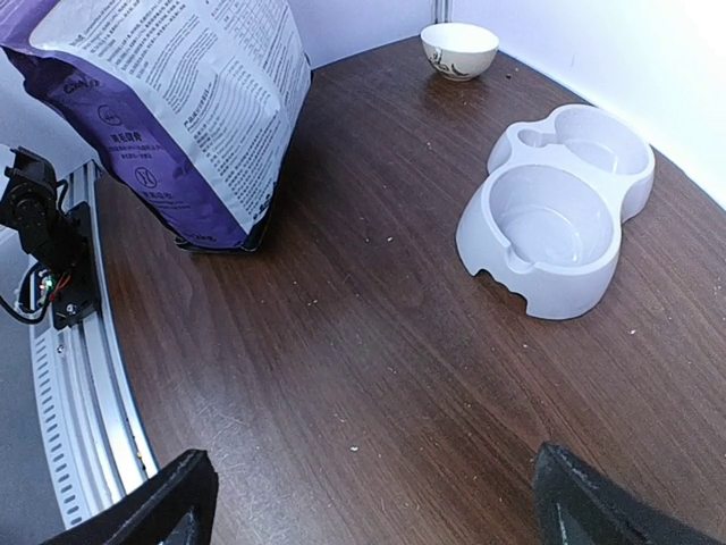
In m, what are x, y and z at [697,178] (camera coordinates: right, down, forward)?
(0.476, -0.132, 0.405)

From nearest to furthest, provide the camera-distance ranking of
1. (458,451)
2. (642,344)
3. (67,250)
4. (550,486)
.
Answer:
(550,486), (458,451), (642,344), (67,250)

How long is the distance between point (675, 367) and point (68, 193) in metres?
0.809

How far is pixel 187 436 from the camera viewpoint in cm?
27.5

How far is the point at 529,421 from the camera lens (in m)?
0.266

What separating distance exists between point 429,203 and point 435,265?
76 millimetres

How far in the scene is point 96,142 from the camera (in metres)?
0.229

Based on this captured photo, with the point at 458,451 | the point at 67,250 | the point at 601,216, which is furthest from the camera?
the point at 67,250

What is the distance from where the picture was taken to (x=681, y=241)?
0.345m

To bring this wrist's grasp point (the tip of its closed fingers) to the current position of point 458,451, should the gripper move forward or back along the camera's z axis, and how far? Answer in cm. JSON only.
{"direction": "forward", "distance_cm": 16.8}

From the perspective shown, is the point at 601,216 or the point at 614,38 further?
the point at 614,38

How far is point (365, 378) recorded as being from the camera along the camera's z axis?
29.8 centimetres

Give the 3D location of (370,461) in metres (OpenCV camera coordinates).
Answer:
(0.001, 0.141, 0.261)

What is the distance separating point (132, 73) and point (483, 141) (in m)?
0.390

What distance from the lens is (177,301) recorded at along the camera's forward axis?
1.143ft

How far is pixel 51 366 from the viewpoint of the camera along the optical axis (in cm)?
31.0

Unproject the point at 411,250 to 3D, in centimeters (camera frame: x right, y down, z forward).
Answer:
(4.0, -1.8, 36.2)

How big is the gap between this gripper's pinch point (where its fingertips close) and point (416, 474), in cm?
19.0

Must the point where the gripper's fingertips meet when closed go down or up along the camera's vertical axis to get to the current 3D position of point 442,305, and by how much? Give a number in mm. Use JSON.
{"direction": "up", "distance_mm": 23}

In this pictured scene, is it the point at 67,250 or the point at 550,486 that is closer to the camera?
the point at 550,486

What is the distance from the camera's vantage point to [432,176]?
415mm

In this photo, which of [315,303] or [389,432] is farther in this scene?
[315,303]

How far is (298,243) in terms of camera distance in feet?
1.235

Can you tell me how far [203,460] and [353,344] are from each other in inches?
8.91

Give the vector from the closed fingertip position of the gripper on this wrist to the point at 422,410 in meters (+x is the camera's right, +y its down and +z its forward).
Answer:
(0.039, 0.053, 0.188)

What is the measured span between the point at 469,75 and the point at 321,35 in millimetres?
284

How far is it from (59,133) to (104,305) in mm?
335
